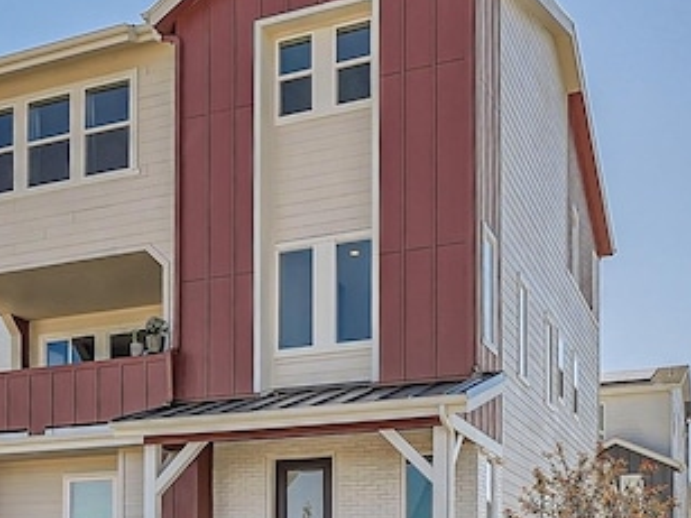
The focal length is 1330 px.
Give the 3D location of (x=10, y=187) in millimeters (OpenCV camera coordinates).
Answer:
(-5105, -1104, 20008)

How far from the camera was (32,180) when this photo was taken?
65.2 feet

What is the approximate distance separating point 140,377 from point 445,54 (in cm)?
588

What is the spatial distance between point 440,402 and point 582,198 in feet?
46.9

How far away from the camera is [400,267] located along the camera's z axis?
16703 millimetres

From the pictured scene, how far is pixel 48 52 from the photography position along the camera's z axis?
64.1ft

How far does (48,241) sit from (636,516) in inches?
401

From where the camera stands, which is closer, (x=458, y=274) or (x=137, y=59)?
(x=458, y=274)

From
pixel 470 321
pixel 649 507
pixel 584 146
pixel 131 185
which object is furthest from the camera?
pixel 584 146

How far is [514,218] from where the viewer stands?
18938mm

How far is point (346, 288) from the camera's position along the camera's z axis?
56.6ft

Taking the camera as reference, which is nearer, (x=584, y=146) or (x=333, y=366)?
(x=333, y=366)

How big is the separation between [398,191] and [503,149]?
209cm

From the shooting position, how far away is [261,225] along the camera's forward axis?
1769cm

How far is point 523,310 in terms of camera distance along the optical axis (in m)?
19.4

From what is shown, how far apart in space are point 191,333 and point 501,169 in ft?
15.3

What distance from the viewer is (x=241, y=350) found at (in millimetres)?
17449

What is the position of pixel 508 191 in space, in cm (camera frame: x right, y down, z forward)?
(220, -91, 1851)

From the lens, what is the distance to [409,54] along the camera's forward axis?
17211 mm

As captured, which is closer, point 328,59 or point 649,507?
point 649,507

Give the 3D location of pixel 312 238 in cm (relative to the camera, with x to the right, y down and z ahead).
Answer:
(-43, -26, 1752)

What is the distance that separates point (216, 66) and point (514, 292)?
5179 mm

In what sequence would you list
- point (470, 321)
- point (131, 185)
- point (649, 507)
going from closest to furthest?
point (649, 507), point (470, 321), point (131, 185)
